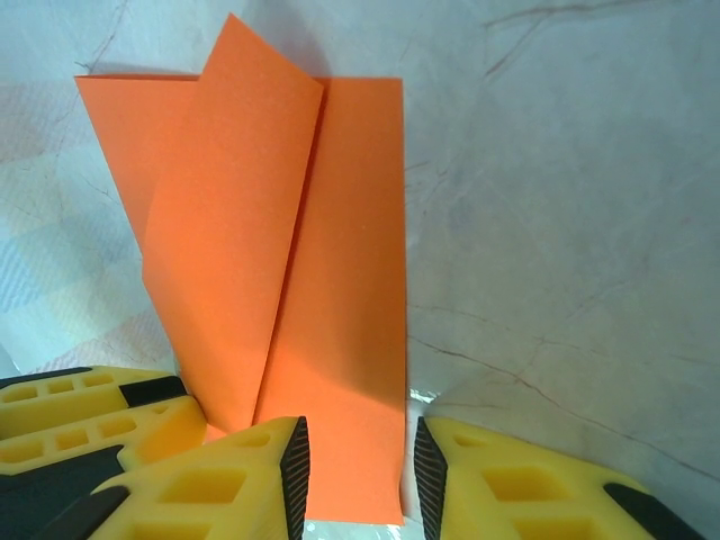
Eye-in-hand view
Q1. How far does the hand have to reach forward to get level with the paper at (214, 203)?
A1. 0.023 m

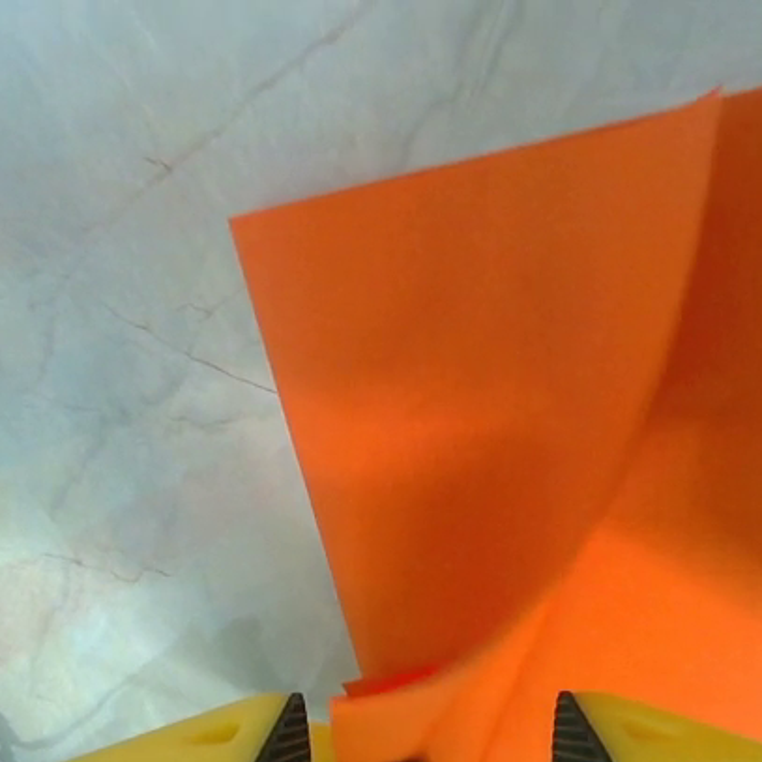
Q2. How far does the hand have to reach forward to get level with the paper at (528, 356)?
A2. 0.041 m

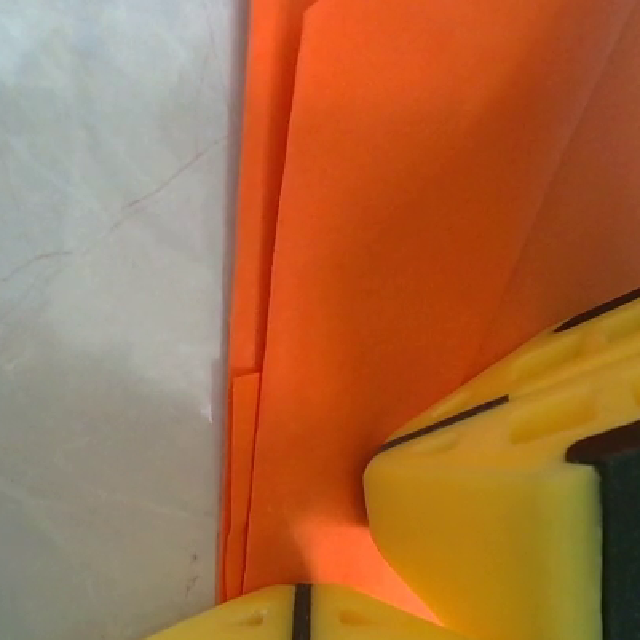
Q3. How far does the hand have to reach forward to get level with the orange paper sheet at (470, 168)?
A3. 0.021 m

